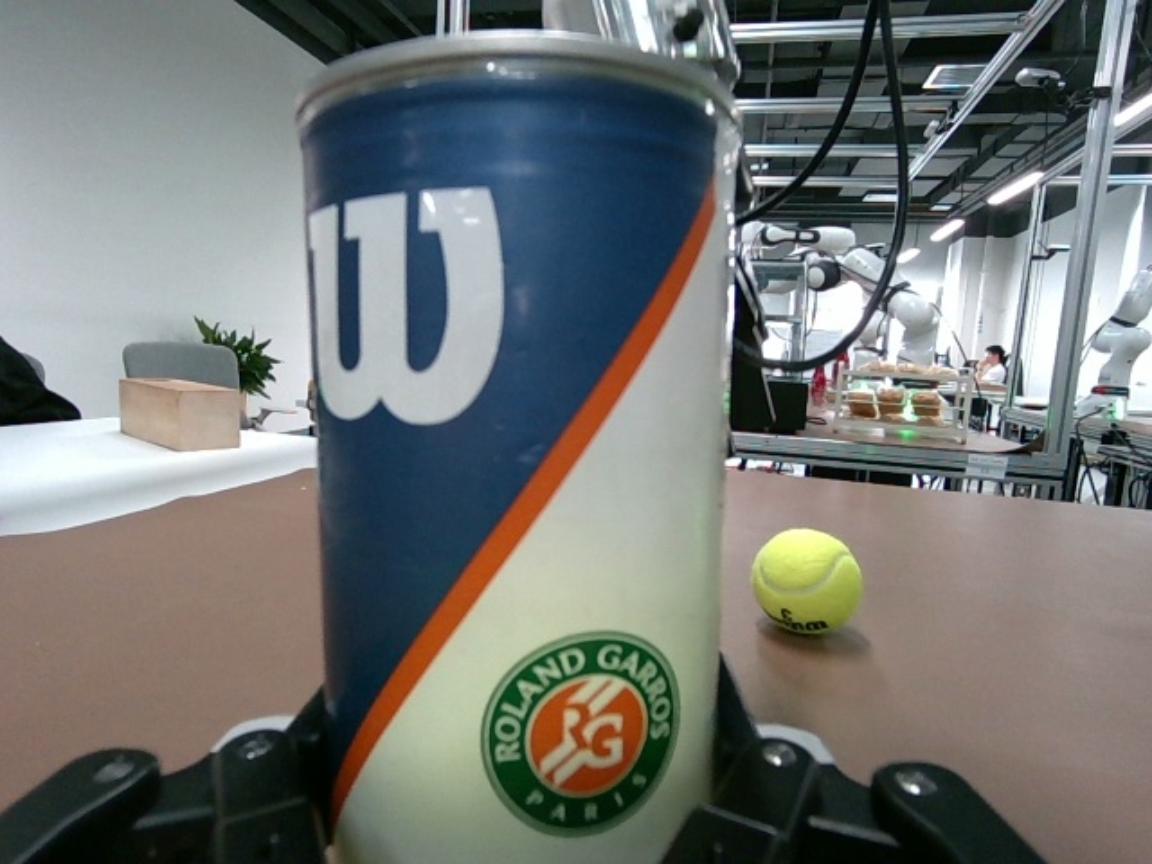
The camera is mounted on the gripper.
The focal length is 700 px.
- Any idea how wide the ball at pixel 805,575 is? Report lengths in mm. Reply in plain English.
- The ball at pixel 805,575 has a width of 66 mm.
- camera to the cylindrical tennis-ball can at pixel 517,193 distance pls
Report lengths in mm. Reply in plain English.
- The range from the camera to the cylindrical tennis-ball can at pixel 517,193 is 85 mm.
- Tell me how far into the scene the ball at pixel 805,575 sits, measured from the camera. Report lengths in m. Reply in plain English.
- The ball at pixel 805,575 appears at a camera distance of 0.432 m.
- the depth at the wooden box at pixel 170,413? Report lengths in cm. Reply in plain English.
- The z-distance from the camera to the wooden box at pixel 170,413 is 105.6 cm.
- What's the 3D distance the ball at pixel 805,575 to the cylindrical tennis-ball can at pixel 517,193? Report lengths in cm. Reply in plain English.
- The real-world distance between the ball at pixel 805,575 and the cylindrical tennis-ball can at pixel 517,193 is approximately 39.3 cm.
